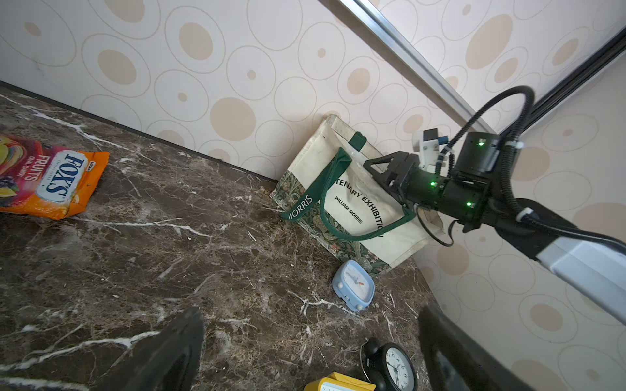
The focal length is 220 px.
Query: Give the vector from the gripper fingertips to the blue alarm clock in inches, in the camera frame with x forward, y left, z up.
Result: [15.8, -3.9, -5.5]
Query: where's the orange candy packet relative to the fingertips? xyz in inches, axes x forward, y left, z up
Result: [8.1, 13.9, 3.0]
